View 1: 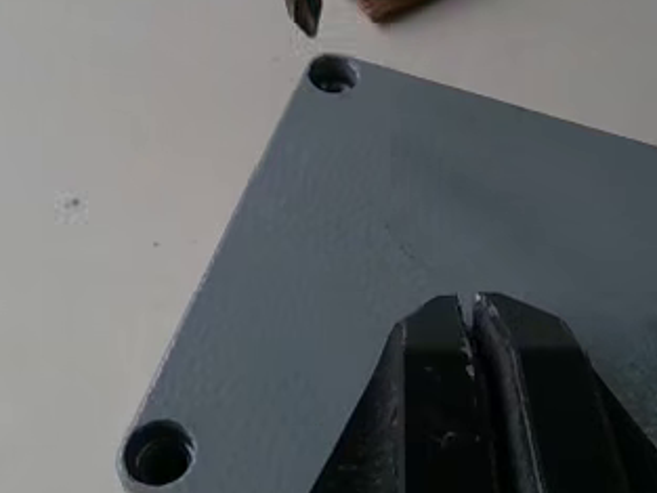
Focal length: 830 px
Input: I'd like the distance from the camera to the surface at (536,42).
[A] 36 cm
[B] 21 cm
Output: B
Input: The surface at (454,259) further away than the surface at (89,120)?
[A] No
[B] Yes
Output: A
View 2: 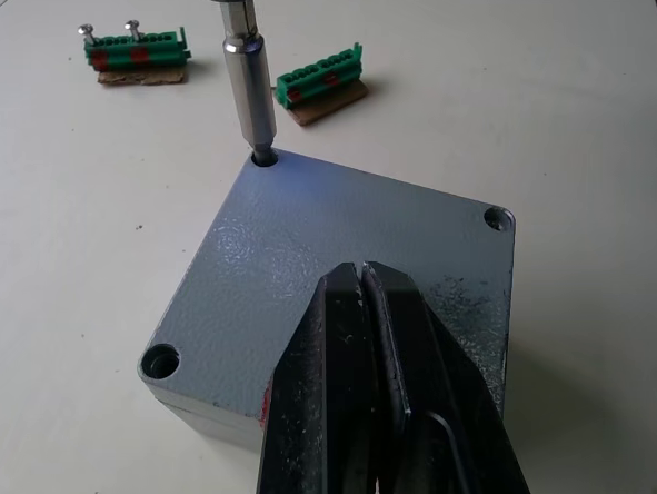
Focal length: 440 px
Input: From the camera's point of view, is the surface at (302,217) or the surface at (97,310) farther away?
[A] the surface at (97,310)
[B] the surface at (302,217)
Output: A
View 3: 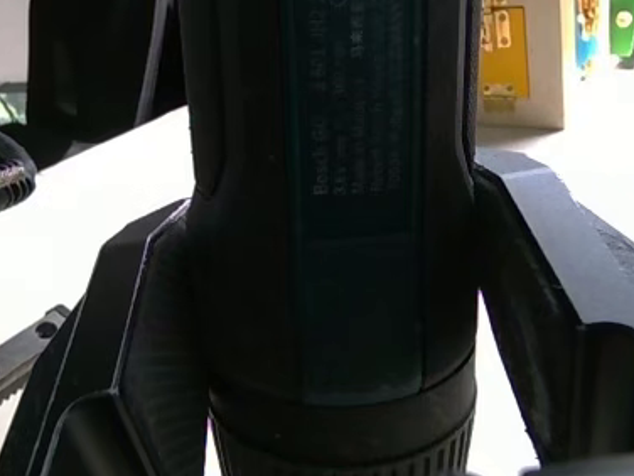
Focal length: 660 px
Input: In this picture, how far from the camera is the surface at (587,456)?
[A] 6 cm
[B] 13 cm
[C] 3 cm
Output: A
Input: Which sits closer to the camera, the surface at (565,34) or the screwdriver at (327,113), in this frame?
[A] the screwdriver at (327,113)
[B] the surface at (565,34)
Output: A
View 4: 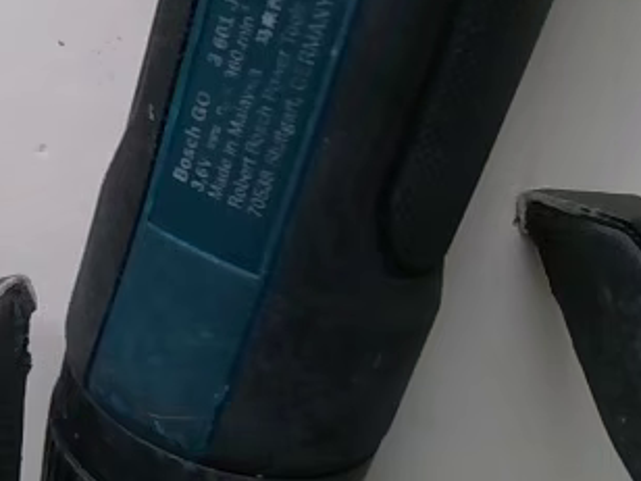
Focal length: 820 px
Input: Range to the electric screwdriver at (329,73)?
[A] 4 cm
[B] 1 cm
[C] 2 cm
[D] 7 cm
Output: D
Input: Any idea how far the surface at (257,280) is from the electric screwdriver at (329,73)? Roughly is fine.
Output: 2 cm
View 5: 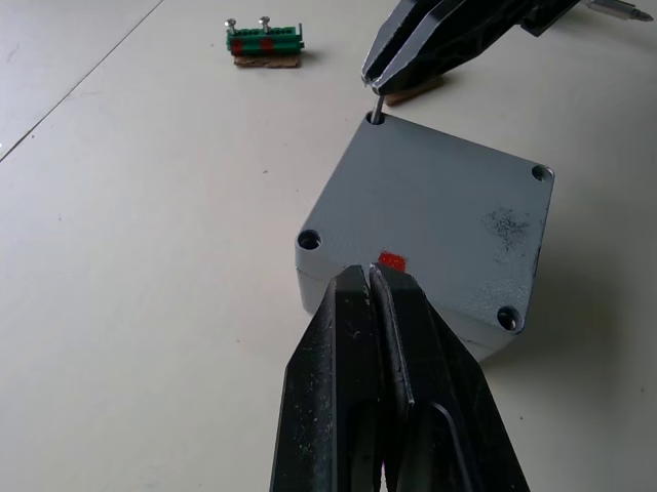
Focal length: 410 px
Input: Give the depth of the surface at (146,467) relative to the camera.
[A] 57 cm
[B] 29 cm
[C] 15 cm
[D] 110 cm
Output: C
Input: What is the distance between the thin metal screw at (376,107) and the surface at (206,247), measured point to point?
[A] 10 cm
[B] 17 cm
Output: A
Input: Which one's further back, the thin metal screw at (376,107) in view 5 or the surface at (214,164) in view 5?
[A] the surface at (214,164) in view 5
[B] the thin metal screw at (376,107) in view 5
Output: A
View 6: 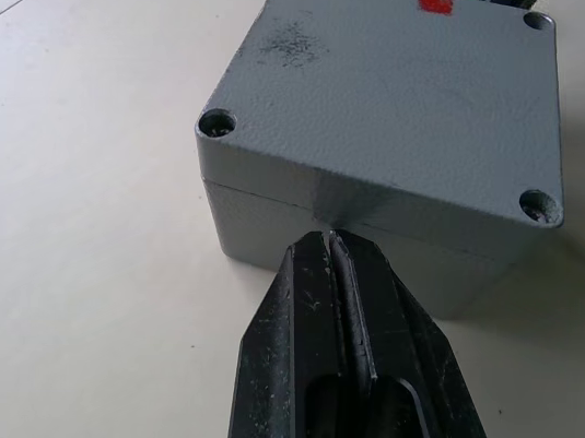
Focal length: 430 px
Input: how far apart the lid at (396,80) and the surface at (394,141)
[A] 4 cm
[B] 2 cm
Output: B
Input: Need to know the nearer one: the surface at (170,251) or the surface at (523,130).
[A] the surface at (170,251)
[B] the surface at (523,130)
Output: B
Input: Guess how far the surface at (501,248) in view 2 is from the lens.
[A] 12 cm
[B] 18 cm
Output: A
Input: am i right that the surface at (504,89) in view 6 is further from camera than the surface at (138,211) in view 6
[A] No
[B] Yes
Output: A
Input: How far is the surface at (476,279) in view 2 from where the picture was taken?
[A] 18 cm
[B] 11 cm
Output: B
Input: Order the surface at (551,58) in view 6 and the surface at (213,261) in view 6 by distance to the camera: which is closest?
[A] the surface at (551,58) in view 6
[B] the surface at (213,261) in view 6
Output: A
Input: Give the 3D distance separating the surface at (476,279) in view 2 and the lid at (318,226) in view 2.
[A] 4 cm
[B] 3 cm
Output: A
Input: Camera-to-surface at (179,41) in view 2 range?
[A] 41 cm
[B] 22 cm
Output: B
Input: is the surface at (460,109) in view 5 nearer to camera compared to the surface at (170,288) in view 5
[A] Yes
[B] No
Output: B
